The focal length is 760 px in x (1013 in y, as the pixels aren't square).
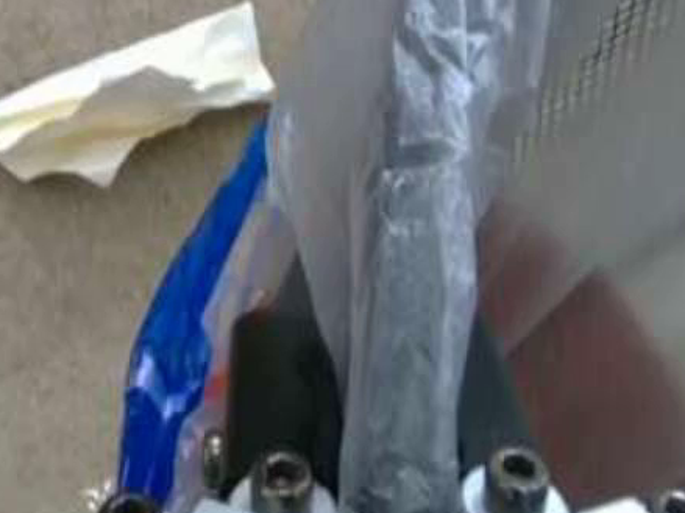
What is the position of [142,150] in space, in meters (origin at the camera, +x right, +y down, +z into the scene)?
(-0.153, -0.061, 0.574)

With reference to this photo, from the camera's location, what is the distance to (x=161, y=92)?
531mm

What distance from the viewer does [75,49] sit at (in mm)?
586

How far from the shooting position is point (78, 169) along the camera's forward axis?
503 mm

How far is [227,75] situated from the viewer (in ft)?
1.958

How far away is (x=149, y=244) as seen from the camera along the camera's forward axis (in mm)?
544

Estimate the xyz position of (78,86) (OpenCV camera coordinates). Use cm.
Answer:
(-19.3, -9.3, 54.6)

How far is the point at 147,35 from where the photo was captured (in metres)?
0.624

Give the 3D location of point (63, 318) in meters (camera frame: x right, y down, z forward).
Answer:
(-0.185, 0.031, 0.491)

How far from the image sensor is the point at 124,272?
1.725ft

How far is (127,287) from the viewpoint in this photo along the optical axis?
0.522 meters

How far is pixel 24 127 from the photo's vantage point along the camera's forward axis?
513mm
